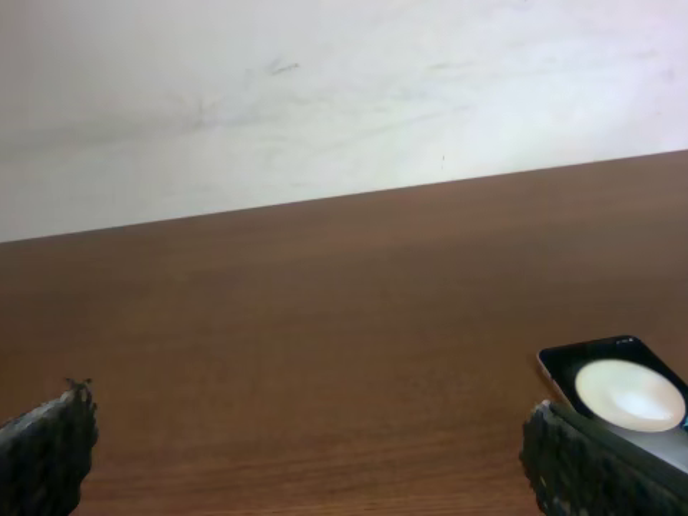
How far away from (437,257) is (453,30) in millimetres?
273

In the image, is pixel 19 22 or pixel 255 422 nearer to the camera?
pixel 255 422

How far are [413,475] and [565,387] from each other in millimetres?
115

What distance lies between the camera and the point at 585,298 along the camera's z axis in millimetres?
383

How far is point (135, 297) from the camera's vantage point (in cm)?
47.6

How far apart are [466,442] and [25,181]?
0.65 metres

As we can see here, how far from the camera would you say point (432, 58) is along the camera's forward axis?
556 millimetres

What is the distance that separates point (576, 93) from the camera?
1.910ft

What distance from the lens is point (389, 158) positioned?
2.016ft

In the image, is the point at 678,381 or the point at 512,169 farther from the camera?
the point at 512,169

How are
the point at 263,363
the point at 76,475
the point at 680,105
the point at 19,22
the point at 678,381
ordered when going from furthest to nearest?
the point at 680,105 → the point at 19,22 → the point at 263,363 → the point at 678,381 → the point at 76,475

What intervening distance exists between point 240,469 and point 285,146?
0.42m

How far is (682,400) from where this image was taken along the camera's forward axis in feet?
0.93

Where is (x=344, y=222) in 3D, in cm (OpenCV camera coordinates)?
(0.0, -4.2, 56.2)

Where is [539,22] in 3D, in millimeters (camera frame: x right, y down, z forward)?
(223, -270, 542)

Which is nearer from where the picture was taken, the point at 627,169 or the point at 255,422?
the point at 255,422

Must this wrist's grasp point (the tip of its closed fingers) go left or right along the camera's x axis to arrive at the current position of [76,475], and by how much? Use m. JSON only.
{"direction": "left", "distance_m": 0.045}

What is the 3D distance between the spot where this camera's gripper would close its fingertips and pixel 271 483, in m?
0.21

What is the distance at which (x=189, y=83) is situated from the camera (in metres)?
0.56

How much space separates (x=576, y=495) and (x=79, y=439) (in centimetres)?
9.3

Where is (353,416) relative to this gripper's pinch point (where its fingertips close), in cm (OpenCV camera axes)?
(1.2, 7.2, 21.6)

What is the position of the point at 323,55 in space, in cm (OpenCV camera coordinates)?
(-2.5, -24.0, 54.9)

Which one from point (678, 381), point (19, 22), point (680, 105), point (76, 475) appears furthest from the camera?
point (680, 105)

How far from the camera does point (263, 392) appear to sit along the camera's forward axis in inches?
13.35

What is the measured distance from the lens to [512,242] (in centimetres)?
47.4

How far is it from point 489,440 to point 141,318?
32.9 centimetres

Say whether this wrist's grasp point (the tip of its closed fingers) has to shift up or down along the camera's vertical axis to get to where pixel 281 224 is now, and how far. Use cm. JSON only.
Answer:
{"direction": "up", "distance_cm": 7.6}
